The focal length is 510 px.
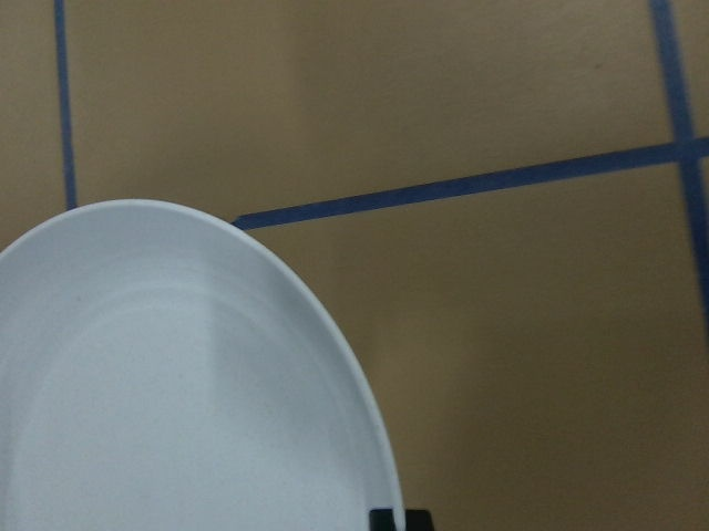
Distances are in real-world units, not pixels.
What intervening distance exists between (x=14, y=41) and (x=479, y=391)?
1.435ft

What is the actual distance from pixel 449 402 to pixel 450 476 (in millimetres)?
40

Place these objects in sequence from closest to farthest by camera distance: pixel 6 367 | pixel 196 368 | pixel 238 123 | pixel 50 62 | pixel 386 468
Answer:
pixel 386 468, pixel 196 368, pixel 6 367, pixel 238 123, pixel 50 62

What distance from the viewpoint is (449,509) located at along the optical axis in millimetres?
281

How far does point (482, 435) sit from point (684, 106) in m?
0.20

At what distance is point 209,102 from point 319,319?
225 mm

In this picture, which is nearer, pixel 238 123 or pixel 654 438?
pixel 654 438

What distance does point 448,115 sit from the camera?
29.0 centimetres

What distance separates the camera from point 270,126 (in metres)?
0.32

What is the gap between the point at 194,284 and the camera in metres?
0.19

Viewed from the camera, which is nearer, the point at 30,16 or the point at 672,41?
the point at 672,41

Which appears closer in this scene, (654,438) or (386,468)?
(386,468)

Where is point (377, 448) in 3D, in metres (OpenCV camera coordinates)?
(0.007, 0.057, 0.159)

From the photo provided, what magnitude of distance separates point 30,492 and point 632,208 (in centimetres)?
30.2

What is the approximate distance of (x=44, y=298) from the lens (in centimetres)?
19.9

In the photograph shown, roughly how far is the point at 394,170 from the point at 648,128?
0.13m

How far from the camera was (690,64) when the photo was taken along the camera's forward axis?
25.4 centimetres

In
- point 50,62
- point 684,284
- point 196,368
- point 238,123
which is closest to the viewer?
point 196,368

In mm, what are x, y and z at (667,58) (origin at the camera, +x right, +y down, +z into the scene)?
(155, -103, 254)

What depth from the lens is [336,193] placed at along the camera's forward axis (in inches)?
12.16

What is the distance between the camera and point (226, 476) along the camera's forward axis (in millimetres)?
178

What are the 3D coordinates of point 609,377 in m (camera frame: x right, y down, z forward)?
(0.129, 0.058, 0.260)

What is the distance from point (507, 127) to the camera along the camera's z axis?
0.28 meters
